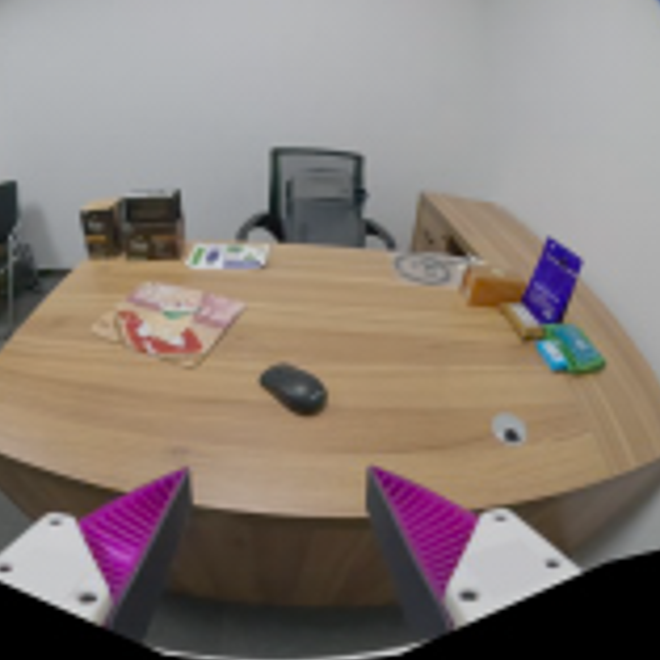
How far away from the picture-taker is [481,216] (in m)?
1.45

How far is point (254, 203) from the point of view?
78.52 inches

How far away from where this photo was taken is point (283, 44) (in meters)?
1.47

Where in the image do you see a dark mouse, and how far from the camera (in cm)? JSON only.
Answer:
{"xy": [292, 388], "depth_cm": 52.0}

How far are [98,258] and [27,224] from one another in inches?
74.99

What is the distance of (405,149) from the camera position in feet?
6.05

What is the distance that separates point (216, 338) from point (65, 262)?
225.2 cm

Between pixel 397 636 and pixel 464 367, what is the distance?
2.674ft

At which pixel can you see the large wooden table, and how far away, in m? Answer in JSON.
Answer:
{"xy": [107, 414], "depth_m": 0.461}

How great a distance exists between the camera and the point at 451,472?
461mm

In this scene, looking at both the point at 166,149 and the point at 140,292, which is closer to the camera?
the point at 140,292

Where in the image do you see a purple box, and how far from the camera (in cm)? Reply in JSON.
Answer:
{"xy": [552, 279], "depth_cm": 75.4}

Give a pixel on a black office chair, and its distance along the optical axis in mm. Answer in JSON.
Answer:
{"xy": [325, 195], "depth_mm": 1496}

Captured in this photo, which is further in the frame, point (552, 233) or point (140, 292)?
point (552, 233)

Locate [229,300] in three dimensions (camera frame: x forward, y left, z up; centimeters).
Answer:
(72.4, 20.2, 6.0)

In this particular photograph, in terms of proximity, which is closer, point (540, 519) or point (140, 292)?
point (540, 519)

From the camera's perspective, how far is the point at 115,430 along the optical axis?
17.36 inches

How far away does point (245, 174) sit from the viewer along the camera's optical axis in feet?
6.21

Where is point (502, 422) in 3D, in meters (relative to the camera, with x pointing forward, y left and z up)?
(0.542, -0.286, -0.147)

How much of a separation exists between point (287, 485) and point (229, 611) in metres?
0.73

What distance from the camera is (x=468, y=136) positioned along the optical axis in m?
1.79
